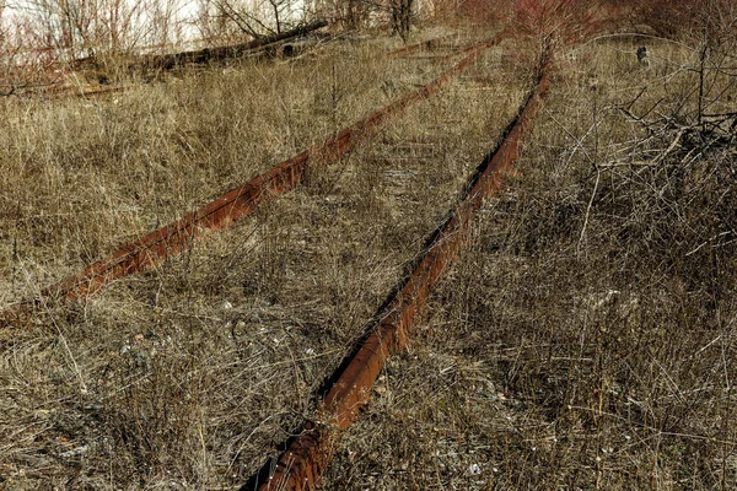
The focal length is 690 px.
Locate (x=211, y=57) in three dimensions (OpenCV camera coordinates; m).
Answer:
(-2.32, -2.80, 10.22)

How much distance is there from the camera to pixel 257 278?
400 centimetres

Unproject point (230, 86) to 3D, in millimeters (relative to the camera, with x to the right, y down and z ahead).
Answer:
(-1651, -1901, 8227)

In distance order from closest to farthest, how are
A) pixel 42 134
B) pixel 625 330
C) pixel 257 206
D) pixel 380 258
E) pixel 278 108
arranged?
pixel 625 330 → pixel 380 258 → pixel 257 206 → pixel 42 134 → pixel 278 108

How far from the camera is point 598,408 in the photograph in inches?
108

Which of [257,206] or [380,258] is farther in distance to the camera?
[257,206]

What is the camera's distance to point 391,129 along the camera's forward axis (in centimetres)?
730

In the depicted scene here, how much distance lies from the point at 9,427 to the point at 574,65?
9.77m

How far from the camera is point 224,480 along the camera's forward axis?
2.44 meters

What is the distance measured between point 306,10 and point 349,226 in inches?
476

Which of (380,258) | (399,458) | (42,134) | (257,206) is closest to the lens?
(399,458)

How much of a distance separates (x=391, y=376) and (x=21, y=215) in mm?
3041

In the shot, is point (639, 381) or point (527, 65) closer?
point (639, 381)

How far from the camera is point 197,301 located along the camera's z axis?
3693 mm

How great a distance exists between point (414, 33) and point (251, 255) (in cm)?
1460

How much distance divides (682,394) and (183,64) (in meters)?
8.85

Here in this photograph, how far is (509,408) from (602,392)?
383mm

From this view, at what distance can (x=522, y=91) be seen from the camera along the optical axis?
898cm

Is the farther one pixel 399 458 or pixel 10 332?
pixel 10 332

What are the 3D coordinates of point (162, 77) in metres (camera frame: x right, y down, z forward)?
(-2.82, -2.30, 9.44)

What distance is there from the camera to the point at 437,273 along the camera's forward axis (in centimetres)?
390

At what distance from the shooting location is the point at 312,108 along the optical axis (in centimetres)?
826

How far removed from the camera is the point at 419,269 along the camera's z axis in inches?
147
